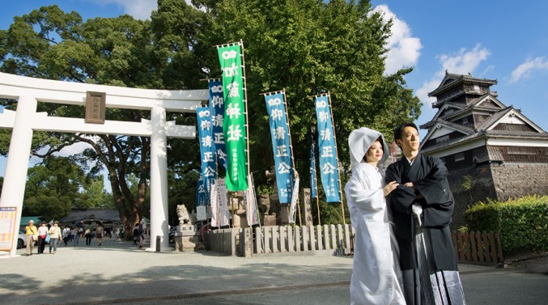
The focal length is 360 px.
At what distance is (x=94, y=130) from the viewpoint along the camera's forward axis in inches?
620

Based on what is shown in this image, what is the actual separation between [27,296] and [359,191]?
5637mm

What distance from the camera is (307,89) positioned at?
48.2ft

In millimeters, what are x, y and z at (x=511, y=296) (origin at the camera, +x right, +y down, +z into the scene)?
(3133, 1898, 4869)

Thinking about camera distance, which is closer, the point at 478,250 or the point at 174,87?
the point at 478,250

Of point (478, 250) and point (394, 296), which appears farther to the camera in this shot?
point (478, 250)

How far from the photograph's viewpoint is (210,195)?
1423cm

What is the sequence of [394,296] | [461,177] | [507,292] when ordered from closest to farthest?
[394,296], [507,292], [461,177]

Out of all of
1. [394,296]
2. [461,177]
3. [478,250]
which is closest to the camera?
[394,296]

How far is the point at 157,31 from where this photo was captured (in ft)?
71.8

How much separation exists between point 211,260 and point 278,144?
4.45 m

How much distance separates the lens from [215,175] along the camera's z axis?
1470 cm

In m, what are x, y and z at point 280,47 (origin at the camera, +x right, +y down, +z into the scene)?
(0.25, -4.19, 14.42)

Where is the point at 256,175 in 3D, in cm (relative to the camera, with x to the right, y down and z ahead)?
(-92, 120, 1863)

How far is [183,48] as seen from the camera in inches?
843

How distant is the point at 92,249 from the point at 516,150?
3009 cm

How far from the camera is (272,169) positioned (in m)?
16.9

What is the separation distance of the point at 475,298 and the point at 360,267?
8.47 ft

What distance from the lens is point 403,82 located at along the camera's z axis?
18.6 metres

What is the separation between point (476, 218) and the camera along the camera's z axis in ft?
30.4

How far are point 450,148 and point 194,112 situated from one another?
22930 millimetres

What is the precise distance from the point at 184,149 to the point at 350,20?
12619 mm

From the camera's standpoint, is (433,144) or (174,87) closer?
(174,87)
